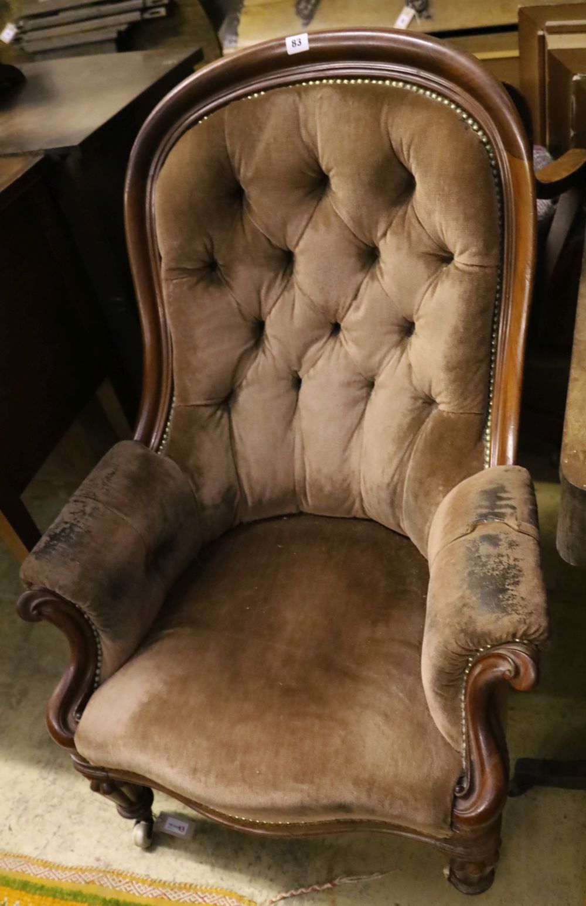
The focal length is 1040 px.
How much distance separates the camera from the chair leg seen at [130, 806]? Answer in m. Digits only. Answer: 1.53
From this vantage point, how far off is the chair seat cushion? Answer in m. Digits only. Answer: 1.35
How far off is pixel [427, 730] from whoever took this picture? Answer in m. Digits only. Answer: 1.27
Which is further off, pixel [244, 220] or pixel [463, 629]? Answer: pixel [244, 220]
Say the depth of pixel [265, 727]. Answer in m. Digits only. Answer: 1.30
In the actual world, the chair leg seen at [130, 806] is how far from pixel [463, 629]? Answer in m. Digits only. Answer: 0.63
